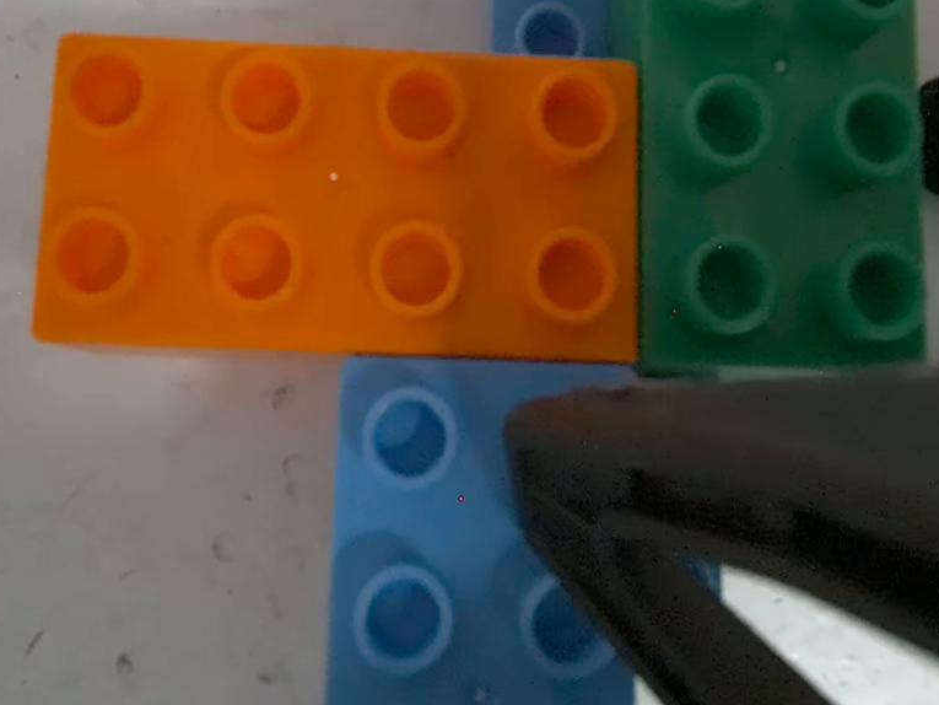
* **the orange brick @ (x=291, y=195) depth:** 8.7 centimeters
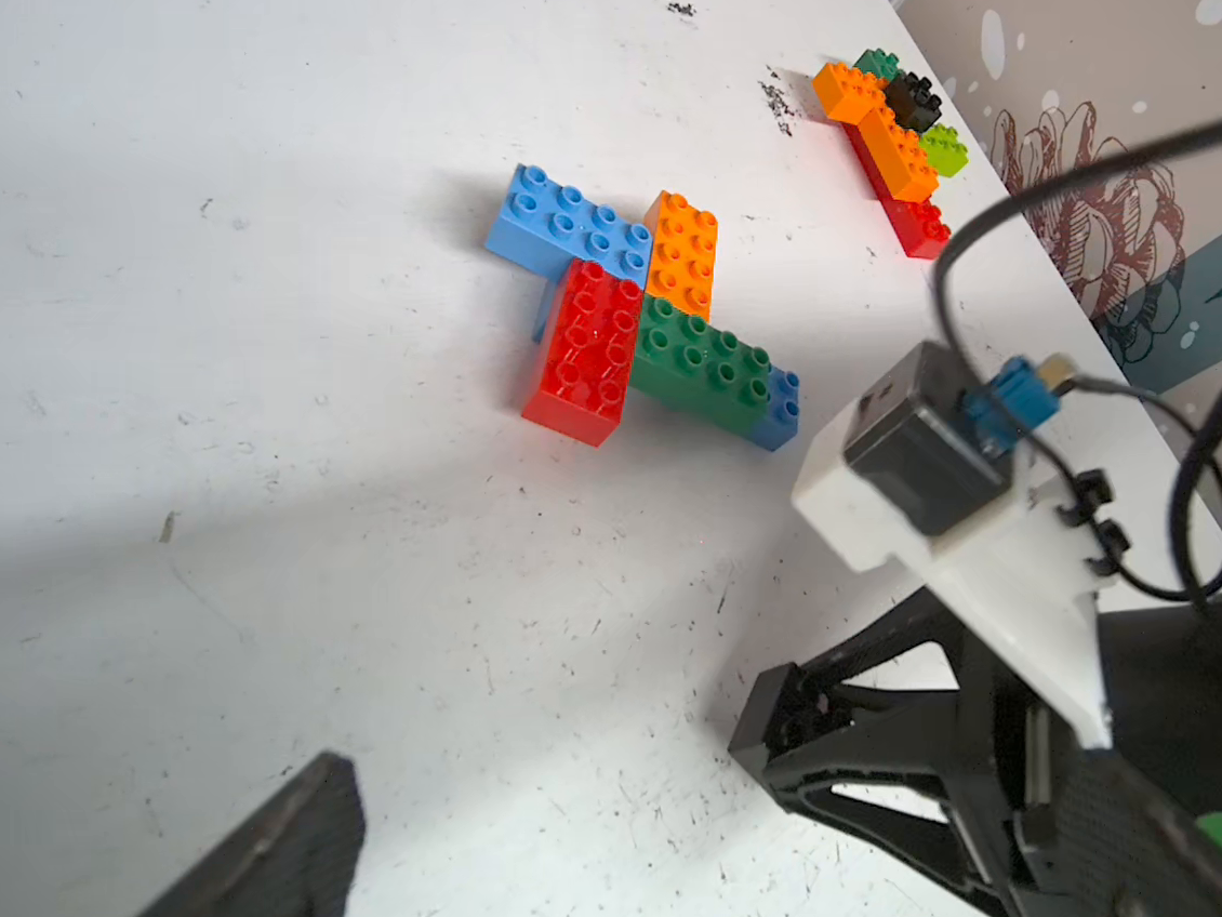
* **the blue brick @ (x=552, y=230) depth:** 28.8 centimeters
